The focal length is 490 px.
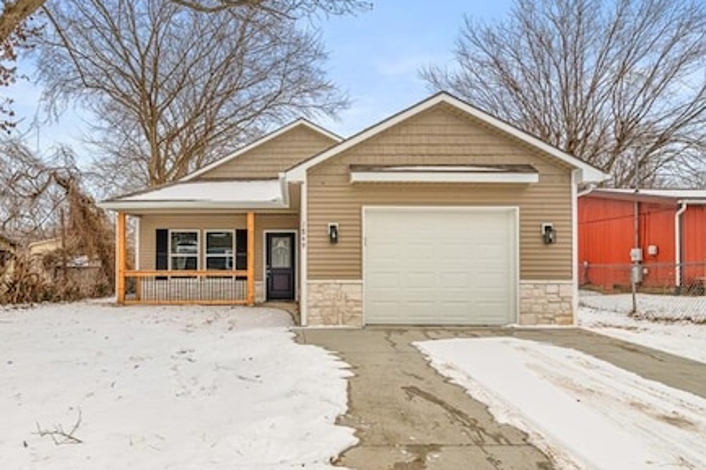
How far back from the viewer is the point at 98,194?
73.5ft

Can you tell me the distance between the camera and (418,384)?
491cm

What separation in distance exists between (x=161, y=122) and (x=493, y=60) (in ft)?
51.8

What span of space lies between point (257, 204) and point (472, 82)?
1663 centimetres

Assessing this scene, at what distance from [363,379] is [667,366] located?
3.58 m

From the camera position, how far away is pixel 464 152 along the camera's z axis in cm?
925

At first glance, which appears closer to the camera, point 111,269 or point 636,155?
point 111,269

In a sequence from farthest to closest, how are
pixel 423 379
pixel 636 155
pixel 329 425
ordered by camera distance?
pixel 636 155 → pixel 423 379 → pixel 329 425

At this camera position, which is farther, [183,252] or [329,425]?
[183,252]

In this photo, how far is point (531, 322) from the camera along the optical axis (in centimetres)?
897

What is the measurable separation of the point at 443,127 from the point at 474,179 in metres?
1.21

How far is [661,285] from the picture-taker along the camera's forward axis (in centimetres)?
1559

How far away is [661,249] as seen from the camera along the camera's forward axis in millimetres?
15720

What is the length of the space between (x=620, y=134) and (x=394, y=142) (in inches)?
726

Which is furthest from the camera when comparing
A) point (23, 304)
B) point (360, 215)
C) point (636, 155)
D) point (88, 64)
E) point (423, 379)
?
point (636, 155)

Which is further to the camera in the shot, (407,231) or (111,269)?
(111,269)

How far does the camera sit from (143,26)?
19971mm

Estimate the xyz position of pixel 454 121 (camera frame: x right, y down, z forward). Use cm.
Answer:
(177, -204, 929)

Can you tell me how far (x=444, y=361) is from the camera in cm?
585

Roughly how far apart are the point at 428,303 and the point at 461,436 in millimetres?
5296

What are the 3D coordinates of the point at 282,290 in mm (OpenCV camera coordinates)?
(-1962, 1509, 13271)

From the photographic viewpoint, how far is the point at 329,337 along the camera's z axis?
748cm

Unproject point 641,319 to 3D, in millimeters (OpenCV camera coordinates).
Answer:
(5562, 1674, 10413)
